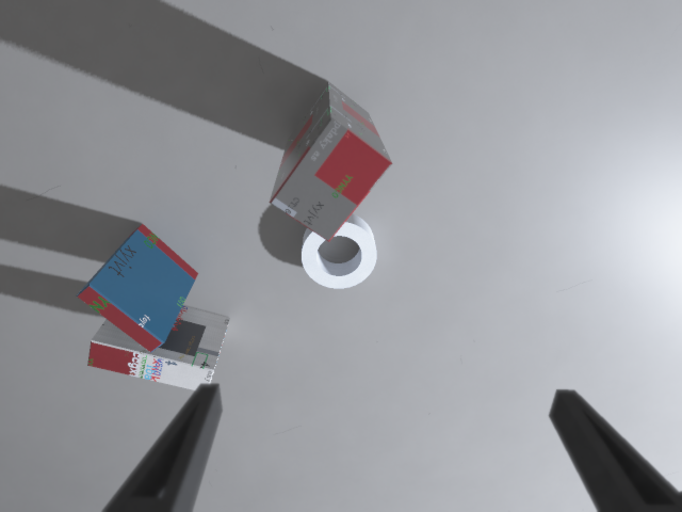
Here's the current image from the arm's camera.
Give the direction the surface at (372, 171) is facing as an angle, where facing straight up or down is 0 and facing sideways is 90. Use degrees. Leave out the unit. 0
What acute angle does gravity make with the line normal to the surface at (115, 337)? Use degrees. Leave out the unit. 90
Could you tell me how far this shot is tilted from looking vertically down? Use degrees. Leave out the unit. 28
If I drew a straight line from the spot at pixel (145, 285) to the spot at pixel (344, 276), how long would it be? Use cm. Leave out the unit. 13.2
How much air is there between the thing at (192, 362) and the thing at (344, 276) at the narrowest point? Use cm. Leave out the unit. 8.1
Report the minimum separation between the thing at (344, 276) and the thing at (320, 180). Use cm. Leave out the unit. 3.2
